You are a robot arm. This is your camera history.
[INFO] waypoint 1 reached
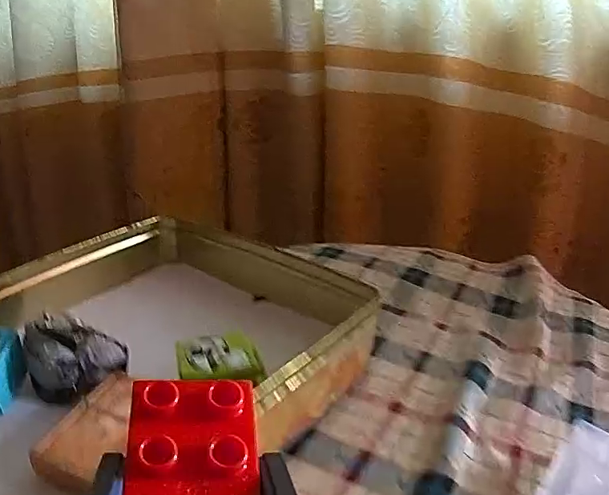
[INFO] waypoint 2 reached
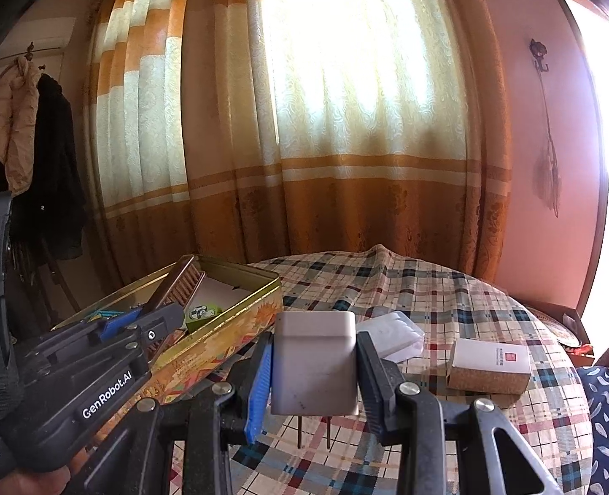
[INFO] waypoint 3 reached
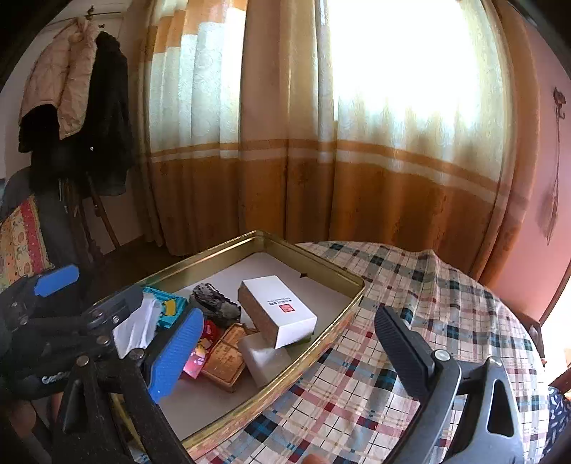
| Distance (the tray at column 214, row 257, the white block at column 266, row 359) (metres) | 0.182 |
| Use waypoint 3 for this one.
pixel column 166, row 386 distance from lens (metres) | 0.065 |
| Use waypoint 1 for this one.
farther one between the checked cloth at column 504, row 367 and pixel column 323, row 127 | pixel column 323, row 127 |
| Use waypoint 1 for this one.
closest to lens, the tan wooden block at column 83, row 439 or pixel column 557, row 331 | tan wooden block at column 83, row 439 |
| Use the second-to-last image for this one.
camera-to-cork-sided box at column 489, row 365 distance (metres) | 0.156 |
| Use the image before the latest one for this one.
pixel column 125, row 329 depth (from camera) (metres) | 0.114 |
